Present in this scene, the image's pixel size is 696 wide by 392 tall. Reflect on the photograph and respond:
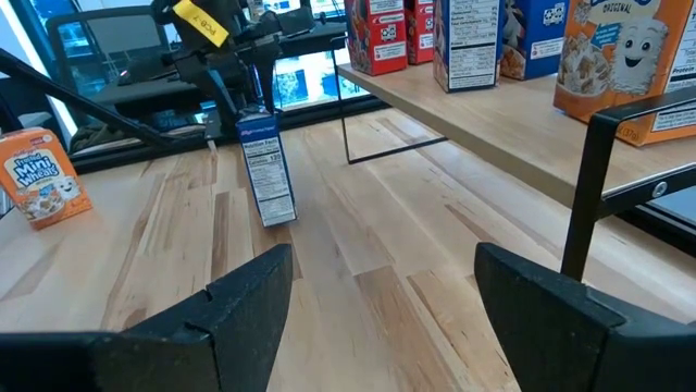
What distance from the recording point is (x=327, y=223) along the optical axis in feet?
1.360

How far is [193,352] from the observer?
54mm

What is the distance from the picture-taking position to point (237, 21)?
30.5 cm

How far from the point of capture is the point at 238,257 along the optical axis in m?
0.378

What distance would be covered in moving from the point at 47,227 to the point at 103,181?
5.55 inches

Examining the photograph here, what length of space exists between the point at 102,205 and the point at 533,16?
59.8 cm

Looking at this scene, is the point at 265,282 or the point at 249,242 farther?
the point at 249,242

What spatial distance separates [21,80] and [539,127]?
752mm

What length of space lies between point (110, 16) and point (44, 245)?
1474mm

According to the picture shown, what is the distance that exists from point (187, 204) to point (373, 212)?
0.271 metres

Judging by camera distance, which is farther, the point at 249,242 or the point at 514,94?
the point at 249,242

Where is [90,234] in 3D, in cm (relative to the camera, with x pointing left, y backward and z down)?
(34.4, -45.4, 5.0)

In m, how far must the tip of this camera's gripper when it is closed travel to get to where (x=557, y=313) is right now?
0.050

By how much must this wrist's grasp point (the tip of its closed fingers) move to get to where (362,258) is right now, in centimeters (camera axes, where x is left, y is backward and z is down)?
(0.3, -24.3, 4.4)

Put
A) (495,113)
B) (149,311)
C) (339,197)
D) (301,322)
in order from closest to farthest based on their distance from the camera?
(495,113)
(301,322)
(149,311)
(339,197)

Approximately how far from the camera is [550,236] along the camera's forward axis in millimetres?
347

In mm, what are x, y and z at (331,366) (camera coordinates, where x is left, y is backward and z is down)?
(17, -253, 123)

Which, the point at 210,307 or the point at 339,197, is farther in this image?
the point at 339,197

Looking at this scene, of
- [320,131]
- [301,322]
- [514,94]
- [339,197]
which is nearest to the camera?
[514,94]

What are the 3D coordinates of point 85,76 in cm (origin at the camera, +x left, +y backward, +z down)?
(118.5, -153.1, -52.4)

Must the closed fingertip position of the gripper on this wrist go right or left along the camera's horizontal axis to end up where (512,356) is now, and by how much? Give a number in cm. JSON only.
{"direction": "right", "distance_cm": 2.8}

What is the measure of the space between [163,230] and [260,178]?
170 millimetres

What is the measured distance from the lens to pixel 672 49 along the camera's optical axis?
0.148m

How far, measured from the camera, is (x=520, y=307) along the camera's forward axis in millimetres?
81

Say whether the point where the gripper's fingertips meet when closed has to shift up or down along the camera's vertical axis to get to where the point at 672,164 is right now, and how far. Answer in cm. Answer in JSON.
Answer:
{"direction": "up", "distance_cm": 3.2}

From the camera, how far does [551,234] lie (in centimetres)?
35.0

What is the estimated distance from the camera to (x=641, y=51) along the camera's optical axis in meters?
0.160
